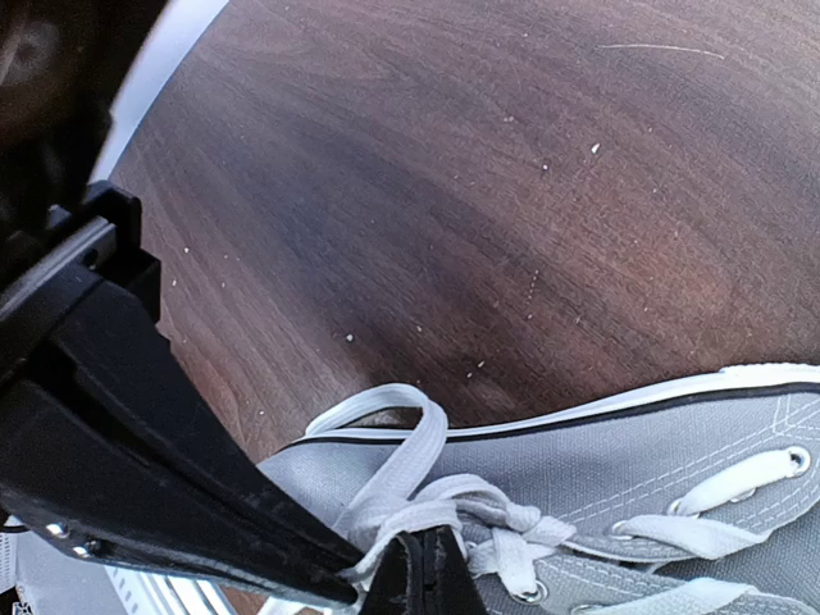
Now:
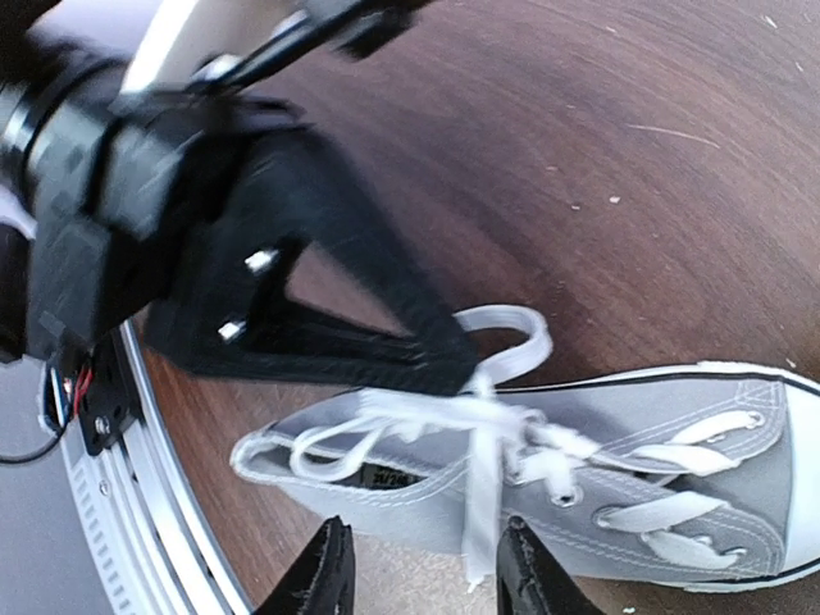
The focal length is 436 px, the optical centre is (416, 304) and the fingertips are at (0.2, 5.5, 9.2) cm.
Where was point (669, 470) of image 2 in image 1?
[668, 557]
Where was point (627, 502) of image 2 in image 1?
[611, 600]
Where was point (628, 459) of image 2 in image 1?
[617, 539]
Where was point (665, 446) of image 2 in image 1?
[668, 517]
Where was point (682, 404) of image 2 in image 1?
[699, 440]
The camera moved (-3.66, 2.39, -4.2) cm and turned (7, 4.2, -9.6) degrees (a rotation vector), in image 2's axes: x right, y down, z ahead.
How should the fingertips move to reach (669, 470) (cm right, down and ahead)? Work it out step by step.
Same point in image 1: (668, 557)
Lens distortion: too large to triangulate
Depth by eye ≈ 11.2 cm
Right of the camera ≈ 7.8 cm
Down from the camera ≈ 5.1 cm
Offset = (right, down, depth) − fingertips = (7.8, 5.1, 11.2) − (0.2, 5.5, 9.2) = (7.6, -0.4, 2.0) cm
Would the fingertips close on that exact spot? no
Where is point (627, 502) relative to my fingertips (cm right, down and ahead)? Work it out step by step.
Same point in image 1: (611, 600)
Lens distortion: too large to triangulate
Depth by eye ≈ 10.8 cm
Right of the camera ≈ 6.2 cm
Down from the camera ≈ 5.8 cm
Offset = (right, down, depth) − fingertips = (6.2, 5.8, 10.8) − (0.2, 5.5, 9.2) = (6.0, 0.3, 1.6) cm
Would the fingertips close on that exact spot? no
